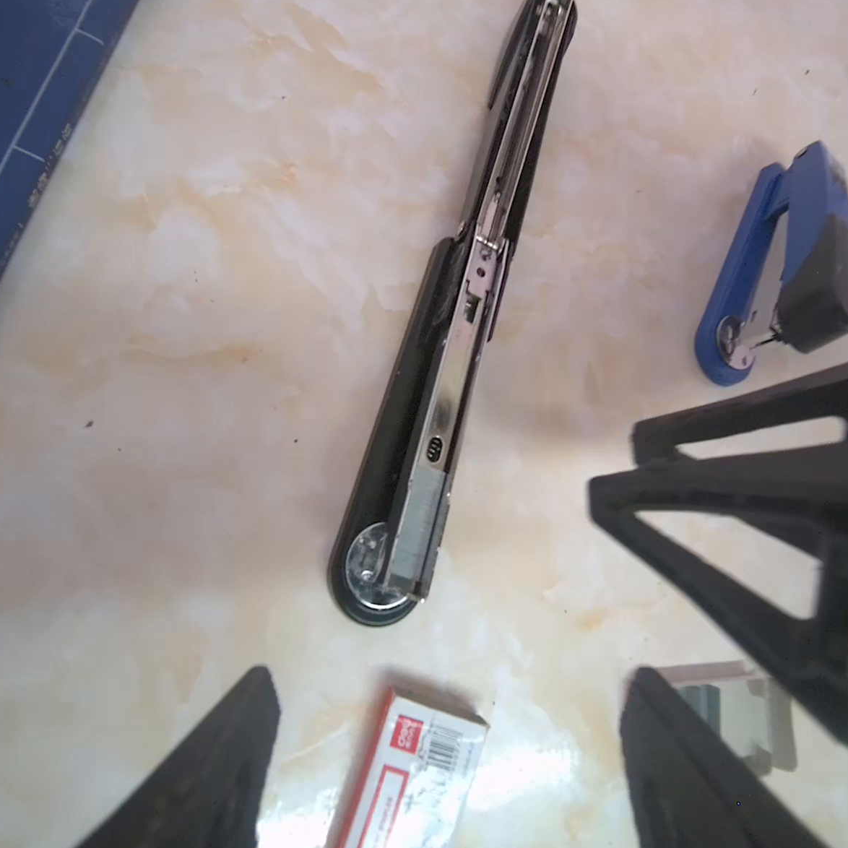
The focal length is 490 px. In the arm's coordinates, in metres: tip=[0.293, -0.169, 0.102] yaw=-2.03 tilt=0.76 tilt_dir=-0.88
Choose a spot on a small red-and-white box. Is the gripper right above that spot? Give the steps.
Small red-and-white box: pixel (420, 769)
Going straight down, the gripper lands at: (354, 621)
Offset right in the image ≈ 0.024 m
Offset up in the image ≈ -0.046 m
Image right, in the arm's axes = (cos(yaw), sin(yaw)) = (cos(-2.03), sin(-2.03)) = (-0.443, -0.896)
Image up, in the arm's axes = (-sin(yaw), cos(yaw)) = (0.896, -0.443)
Move = offset right × image right + offset up × image up = 0.024 × (-0.443, -0.896) + (-0.046) × (0.896, -0.443) = (-0.052, -0.001) m
Target = tip + move = (0.293, -0.169) + (-0.052, -0.001) = (0.241, -0.170) m
Distance to move = √((-0.052)² + (-0.001)²) = 0.052 m
Lined up (within 0.02 m)? 0.052 ≥ 0.02, so no
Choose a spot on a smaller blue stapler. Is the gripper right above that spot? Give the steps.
Smaller blue stapler: pixel (795, 303)
Going straight down, the gripper lands at: (354, 621)
Offset right in the image ≈ 0.190 m
Offset up in the image ≈ 0.125 m
Image right, in the arm's axes = (cos(yaw), sin(yaw)) = (cos(-2.03), sin(-2.03)) = (-0.443, -0.896)
Image up, in the arm's axes = (-sin(yaw), cos(yaw)) = (0.896, -0.443)
Move = offset right × image right + offset up × image up = 0.190 × (-0.443, -0.896) + 0.125 × (0.896, -0.443) = (0.028, -0.226) m
Target = tip + move = (0.293, -0.169) + (0.028, -0.226) = (0.321, -0.395) m
Distance to move = √(0.028² + (-0.226)²) = 0.228 m
Lined up (within 0.02 m)? 0.228 ≥ 0.02, so no
